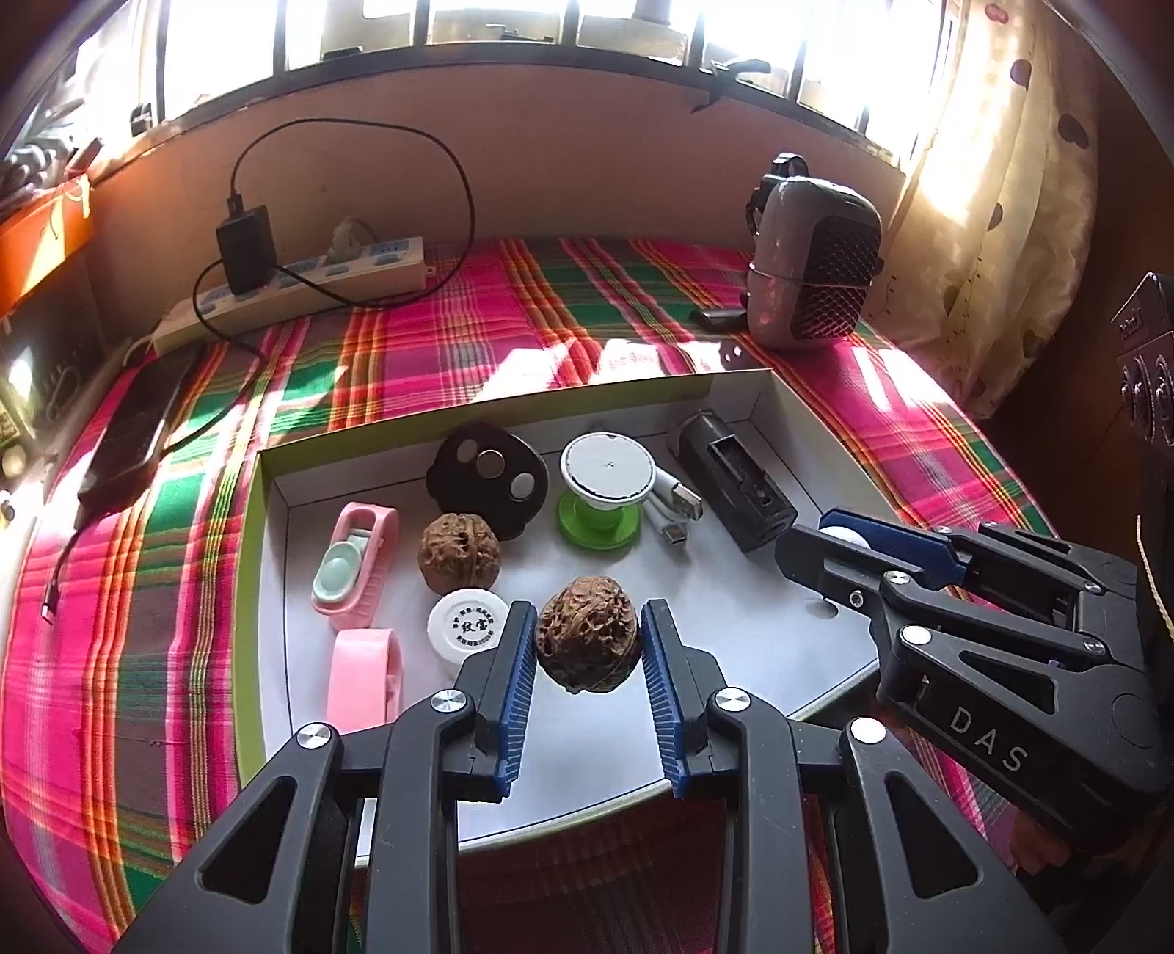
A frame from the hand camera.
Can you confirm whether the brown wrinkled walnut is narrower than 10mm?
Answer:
Nope
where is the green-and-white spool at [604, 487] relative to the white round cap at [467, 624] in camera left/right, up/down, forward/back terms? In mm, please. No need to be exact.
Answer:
41mm to the right, then 41mm up, then 23mm forward
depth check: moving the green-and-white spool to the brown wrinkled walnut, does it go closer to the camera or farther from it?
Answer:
Closer
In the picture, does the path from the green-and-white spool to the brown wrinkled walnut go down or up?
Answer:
Down
